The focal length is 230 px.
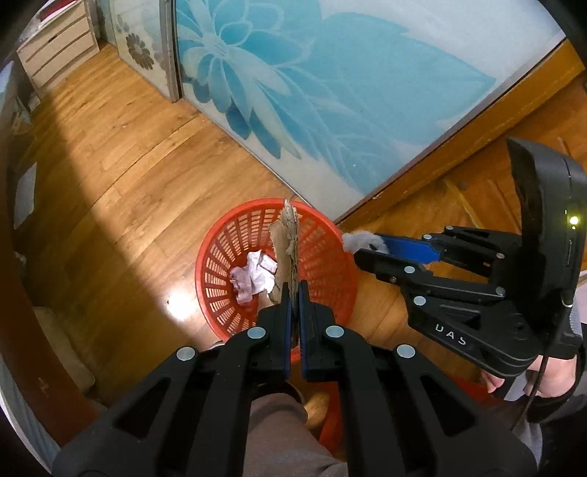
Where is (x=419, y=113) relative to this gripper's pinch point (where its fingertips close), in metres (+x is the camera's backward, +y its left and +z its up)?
(-0.157, -0.209, 0.235)

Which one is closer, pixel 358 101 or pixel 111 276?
pixel 358 101

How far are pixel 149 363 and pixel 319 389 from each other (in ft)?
1.71

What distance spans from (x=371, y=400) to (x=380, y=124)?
0.42 metres

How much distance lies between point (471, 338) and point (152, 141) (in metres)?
0.89

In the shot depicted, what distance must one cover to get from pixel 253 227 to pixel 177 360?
1.428 ft

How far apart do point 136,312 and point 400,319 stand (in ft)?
2.82

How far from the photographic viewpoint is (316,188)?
0.63m

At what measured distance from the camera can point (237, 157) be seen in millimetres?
700

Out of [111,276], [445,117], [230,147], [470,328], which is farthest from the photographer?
[230,147]

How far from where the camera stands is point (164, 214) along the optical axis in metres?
0.59

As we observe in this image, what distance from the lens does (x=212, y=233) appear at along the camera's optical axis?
39.7cm

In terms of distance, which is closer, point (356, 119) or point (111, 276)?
point (356, 119)

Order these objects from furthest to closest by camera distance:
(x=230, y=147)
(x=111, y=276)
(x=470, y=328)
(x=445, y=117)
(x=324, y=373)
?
(x=230, y=147) → (x=111, y=276) → (x=445, y=117) → (x=470, y=328) → (x=324, y=373)

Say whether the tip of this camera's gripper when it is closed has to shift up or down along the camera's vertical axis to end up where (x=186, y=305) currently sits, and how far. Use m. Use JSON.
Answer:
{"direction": "down", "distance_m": 0.158}

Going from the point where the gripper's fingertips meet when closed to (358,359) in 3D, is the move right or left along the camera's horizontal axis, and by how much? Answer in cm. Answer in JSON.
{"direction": "right", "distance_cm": 2.2}

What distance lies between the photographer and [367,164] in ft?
1.47

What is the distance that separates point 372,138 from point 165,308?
0.66 m

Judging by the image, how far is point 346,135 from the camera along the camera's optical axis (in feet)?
1.39

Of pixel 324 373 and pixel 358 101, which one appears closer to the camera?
pixel 324 373

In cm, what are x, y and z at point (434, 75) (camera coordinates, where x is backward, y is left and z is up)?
(-21.7, -20.8, 23.6)

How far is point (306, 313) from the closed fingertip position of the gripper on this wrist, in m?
0.04

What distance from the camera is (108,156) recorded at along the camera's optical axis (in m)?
0.57

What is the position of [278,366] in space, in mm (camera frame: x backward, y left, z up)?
(-69, 5, -45)

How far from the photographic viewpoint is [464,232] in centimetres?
16.5

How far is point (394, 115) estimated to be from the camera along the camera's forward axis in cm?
32.1

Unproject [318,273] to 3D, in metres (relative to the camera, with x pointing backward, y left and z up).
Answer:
(-0.538, -0.062, -0.090)
